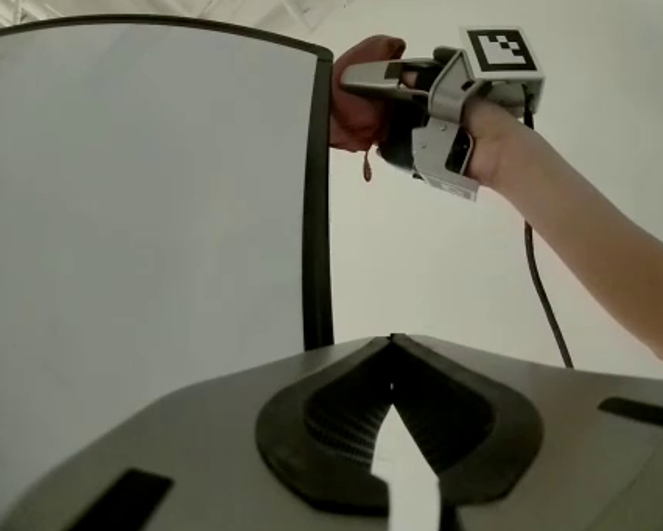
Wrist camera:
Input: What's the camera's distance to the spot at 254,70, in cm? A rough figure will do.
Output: The camera is 19 centimetres from the spot at 254,70.
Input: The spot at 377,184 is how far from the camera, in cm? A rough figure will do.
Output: The depth is 58 centimetres.
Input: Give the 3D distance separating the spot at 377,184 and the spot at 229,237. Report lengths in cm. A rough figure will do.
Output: Approximately 50 centimetres.
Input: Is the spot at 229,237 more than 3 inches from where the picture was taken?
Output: Yes
